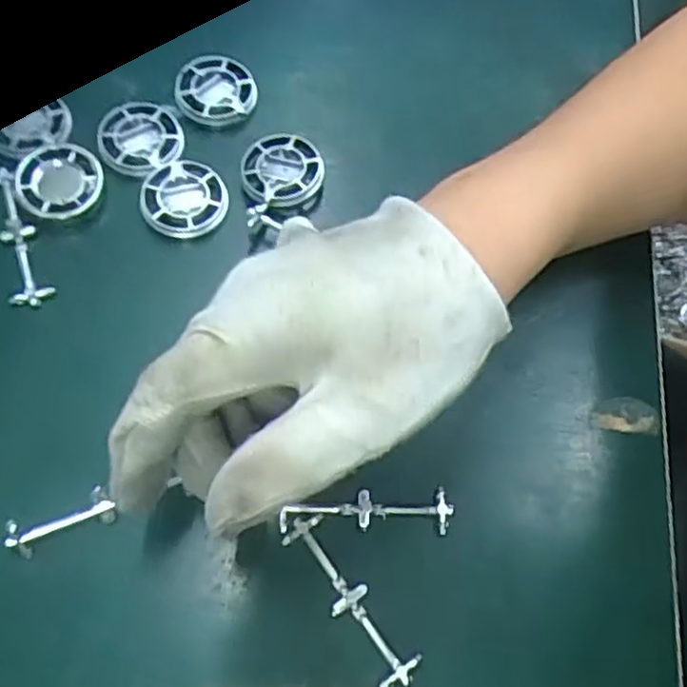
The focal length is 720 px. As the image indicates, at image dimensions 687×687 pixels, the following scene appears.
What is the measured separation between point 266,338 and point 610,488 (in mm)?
179

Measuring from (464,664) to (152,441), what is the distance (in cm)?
15.0

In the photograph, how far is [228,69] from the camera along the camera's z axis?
0.371 m

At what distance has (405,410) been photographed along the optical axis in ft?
0.713

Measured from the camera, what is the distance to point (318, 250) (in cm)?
22.7

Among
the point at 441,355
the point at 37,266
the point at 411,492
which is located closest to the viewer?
the point at 441,355

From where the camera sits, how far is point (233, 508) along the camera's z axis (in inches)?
8.50

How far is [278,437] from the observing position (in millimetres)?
215

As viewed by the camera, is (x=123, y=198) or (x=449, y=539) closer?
(x=449, y=539)

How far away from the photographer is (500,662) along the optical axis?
27.6 centimetres

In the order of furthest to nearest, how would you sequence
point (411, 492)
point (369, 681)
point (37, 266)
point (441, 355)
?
point (37, 266) > point (411, 492) > point (369, 681) > point (441, 355)

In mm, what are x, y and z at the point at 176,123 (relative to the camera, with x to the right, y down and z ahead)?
(-84, -110, 361)

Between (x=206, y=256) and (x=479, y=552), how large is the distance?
0.186m

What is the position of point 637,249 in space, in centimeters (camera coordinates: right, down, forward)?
(13.1, -4.2, 32.2)

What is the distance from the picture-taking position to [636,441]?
31.5 centimetres

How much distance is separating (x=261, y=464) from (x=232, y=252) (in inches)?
6.38

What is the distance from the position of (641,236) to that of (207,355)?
210 mm

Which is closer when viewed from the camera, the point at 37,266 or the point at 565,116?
the point at 565,116

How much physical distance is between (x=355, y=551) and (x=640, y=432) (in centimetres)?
13.6

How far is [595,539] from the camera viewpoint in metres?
0.298

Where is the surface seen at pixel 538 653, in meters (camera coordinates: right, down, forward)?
(0.075, 0.119, 0.278)

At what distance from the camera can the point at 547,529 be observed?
0.979 ft
